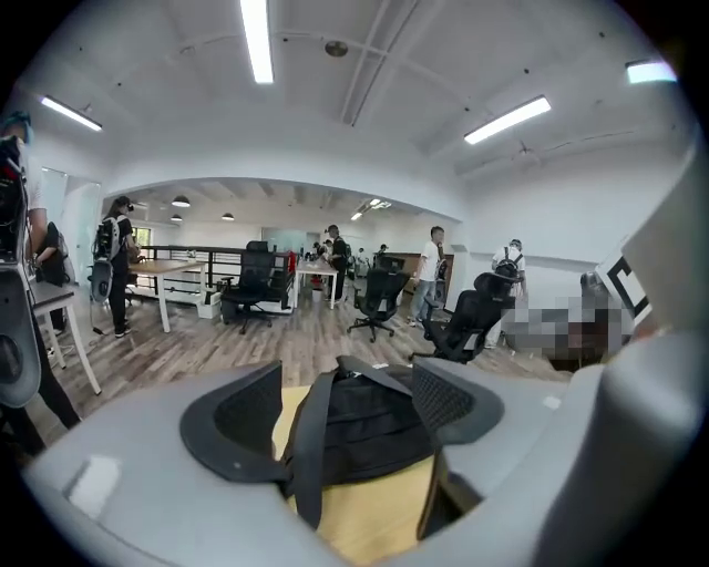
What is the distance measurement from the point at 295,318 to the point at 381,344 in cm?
144.5

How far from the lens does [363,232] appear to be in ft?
19.28

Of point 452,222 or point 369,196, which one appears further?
point 452,222

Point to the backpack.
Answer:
(371,415)

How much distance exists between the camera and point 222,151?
77.06 inches

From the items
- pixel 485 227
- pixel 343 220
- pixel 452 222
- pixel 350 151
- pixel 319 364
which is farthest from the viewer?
pixel 343 220

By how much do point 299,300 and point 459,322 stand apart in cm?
317.3

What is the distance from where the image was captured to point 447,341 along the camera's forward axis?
127.6cm

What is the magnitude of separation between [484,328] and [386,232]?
540.6cm

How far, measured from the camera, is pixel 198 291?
2.35 m

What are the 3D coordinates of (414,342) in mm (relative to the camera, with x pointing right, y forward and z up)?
(916, 2252, -894)

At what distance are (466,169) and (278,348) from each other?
4.78 m

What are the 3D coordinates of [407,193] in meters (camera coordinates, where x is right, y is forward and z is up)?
(1.070, 2.917, 1.702)

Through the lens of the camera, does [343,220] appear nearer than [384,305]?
No

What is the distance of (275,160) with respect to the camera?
225.2 centimetres

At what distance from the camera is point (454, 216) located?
3238 millimetres

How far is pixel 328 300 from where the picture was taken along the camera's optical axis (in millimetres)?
3949

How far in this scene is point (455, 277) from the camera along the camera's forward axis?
3644mm
